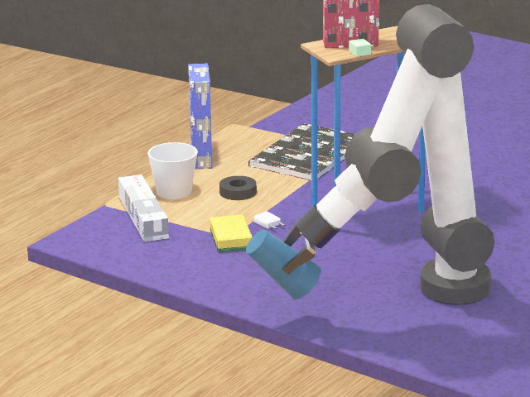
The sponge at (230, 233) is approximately 0.2 feet in width.
